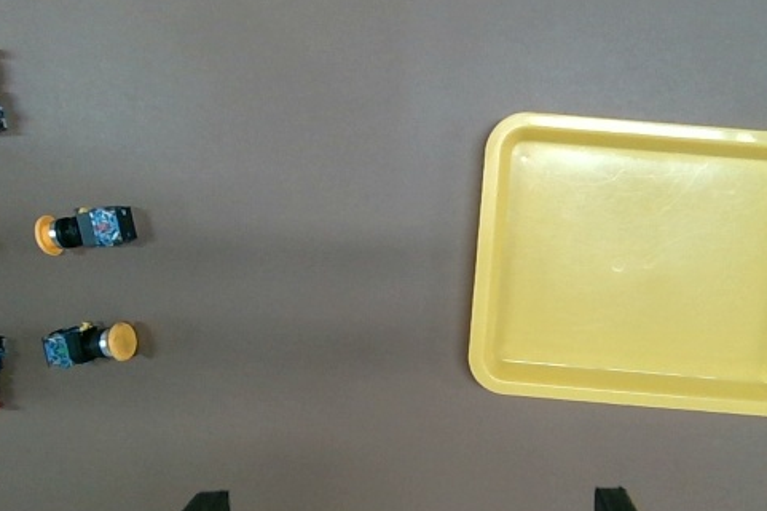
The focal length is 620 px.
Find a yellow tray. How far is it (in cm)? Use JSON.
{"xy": [659, 261], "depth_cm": 59.3}
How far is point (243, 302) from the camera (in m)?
0.618
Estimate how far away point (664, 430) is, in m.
0.621
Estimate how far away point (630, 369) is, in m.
0.613
